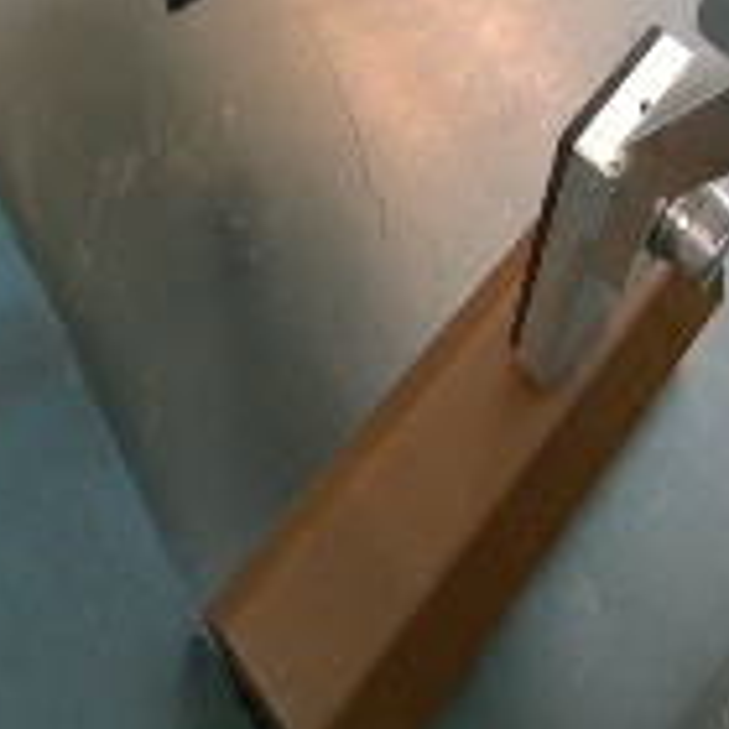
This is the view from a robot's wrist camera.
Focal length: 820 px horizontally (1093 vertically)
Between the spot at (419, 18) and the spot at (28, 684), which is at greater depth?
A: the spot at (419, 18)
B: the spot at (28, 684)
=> A
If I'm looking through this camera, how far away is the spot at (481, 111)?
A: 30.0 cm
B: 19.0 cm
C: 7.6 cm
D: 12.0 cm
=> B
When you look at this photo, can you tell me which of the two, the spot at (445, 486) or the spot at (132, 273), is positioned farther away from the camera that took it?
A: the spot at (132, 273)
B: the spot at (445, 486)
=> A
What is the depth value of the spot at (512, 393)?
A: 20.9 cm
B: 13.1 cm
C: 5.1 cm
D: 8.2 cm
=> B
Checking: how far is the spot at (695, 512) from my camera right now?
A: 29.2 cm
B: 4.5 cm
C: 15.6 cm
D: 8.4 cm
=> C
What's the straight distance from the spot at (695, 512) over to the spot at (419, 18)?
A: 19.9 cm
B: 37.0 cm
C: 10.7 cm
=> C
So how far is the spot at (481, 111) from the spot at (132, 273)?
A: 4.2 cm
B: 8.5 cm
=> B
